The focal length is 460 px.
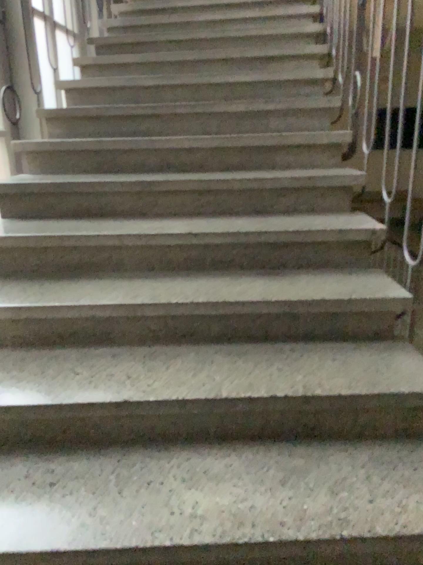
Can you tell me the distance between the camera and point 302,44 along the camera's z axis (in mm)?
2986

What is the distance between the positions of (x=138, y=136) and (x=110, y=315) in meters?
1.26

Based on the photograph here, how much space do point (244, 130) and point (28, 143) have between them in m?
1.07

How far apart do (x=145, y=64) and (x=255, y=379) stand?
2.39 m

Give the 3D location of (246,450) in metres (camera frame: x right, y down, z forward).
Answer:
(0.10, 0.47, 1.25)

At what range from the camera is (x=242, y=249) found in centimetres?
172

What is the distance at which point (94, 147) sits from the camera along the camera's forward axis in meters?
2.29

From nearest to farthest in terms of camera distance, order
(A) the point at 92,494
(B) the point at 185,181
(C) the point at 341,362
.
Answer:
1. (A) the point at 92,494
2. (C) the point at 341,362
3. (B) the point at 185,181

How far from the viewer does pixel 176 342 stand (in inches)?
59.6

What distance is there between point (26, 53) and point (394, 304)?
217 centimetres

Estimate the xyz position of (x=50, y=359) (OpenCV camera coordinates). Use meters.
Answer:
(-0.50, 0.26, 1.44)

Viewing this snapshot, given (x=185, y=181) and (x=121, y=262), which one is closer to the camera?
(x=121, y=262)

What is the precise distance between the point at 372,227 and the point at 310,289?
1.24ft

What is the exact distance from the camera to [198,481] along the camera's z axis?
114cm

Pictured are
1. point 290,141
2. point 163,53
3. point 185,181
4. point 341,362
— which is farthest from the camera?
point 163,53

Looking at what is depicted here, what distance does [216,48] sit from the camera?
120 inches

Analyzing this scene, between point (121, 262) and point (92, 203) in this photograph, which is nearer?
point (121, 262)

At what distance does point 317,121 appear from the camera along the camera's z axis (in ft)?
7.62

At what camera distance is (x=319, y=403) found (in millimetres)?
1233

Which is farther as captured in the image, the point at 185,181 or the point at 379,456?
the point at 185,181

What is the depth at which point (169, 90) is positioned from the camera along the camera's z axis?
270 cm

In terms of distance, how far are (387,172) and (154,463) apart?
4.34ft

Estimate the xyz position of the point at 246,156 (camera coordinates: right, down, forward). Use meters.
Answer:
(0.17, -0.57, 2.19)
